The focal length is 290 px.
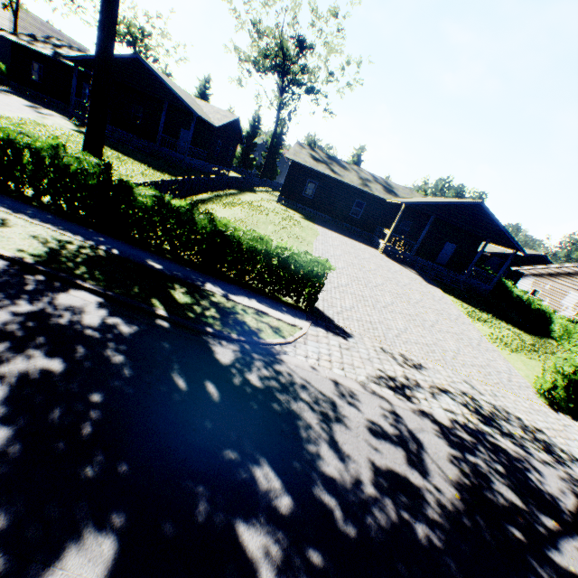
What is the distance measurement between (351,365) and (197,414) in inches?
182

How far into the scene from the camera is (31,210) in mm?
9000

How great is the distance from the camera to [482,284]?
2461 centimetres

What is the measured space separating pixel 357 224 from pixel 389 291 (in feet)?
46.3

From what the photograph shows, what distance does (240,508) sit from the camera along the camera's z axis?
3.65m

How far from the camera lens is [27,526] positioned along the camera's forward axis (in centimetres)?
280

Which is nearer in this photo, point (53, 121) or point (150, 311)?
point (150, 311)

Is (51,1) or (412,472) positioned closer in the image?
(412,472)

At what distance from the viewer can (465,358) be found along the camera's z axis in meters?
12.0

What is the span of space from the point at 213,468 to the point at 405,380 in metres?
6.20

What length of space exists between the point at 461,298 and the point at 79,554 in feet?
78.9

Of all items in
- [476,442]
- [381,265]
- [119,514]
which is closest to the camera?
[119,514]

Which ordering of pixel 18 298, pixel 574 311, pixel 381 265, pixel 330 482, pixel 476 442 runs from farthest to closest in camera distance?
pixel 574 311 > pixel 381 265 > pixel 476 442 > pixel 18 298 > pixel 330 482

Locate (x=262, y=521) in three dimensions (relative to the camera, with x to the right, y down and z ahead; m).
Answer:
(-0.33, 2.91, 3.61)

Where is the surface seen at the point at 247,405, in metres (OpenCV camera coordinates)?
(-0.76, 2.12, 5.23)

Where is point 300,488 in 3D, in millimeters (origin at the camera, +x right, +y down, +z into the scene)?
(164, 2894, 4199)

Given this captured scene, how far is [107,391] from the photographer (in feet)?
14.6

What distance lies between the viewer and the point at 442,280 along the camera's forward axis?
79.9ft

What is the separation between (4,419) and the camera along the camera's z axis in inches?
140

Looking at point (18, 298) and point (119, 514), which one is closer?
point (119, 514)

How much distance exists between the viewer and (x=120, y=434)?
3.93m

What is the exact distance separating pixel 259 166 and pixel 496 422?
5697 centimetres

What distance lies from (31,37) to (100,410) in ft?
138
